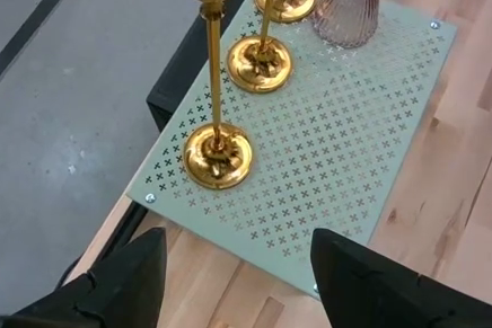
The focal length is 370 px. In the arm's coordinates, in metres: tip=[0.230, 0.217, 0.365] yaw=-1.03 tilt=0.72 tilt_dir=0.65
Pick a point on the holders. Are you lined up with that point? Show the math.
Holders: at (231, 168)
Going straight down, the gripper lands at: (246, 302)
Offset right in the picture ~ -0.009 m
Offset up in the picture ~ 0.110 m
Picture right, in the arm's axes = (cos(yaw), sin(yaw)) = (cos(-1.03), sin(-1.03)) = (0.515, -0.857)
Picture up, in the arm's axes = (-sin(yaw), cos(yaw)) = (0.857, 0.515)
Move = offset right * picture right + offset up * picture up = -0.009 * (0.515, -0.857) + 0.110 * (0.857, 0.515) = (0.090, 0.064) m
New position = tip + move = (0.230, 0.217) + (0.090, 0.064) = (0.320, 0.281) m
Length of the move = sqrt(0.090**2 + 0.064**2) = 0.110 m
Lined up (within 0.02 m)? 0.110 >= 0.02, so no
